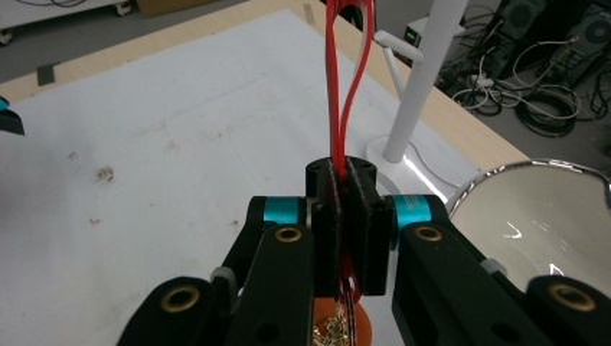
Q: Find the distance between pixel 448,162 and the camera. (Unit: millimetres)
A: 334 millimetres
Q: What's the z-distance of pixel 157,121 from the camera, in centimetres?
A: 36.9 centimetres
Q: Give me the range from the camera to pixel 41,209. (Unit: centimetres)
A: 30.4 centimetres
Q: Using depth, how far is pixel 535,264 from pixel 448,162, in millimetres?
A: 124 millimetres
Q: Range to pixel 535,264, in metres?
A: 0.251 metres
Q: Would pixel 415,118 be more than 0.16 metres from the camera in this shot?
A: Yes
